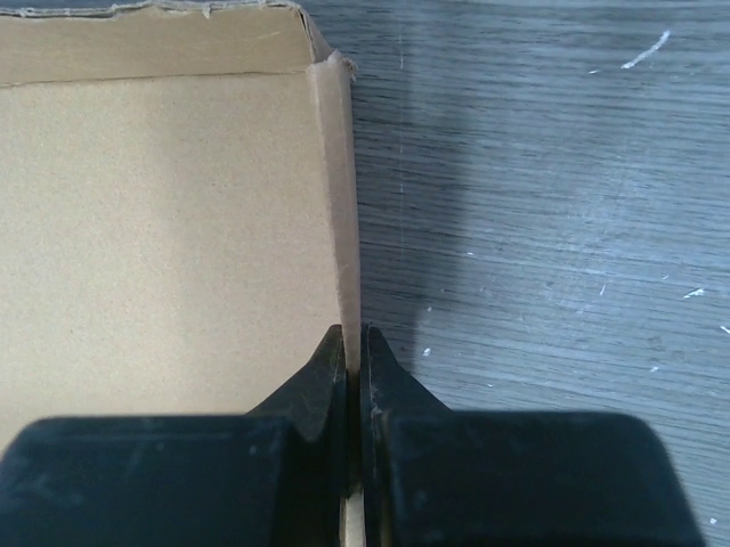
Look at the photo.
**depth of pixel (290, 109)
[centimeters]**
It's about 13.9 cm away.

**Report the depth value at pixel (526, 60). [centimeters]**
Roughly 12.3 cm from the viewpoint.

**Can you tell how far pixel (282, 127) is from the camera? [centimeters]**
I'd estimate 14.1 cm.

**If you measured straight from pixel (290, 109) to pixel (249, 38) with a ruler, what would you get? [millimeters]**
It's about 23 mm.

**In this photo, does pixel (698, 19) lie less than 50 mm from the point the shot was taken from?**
no

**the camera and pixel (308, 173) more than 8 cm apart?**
yes

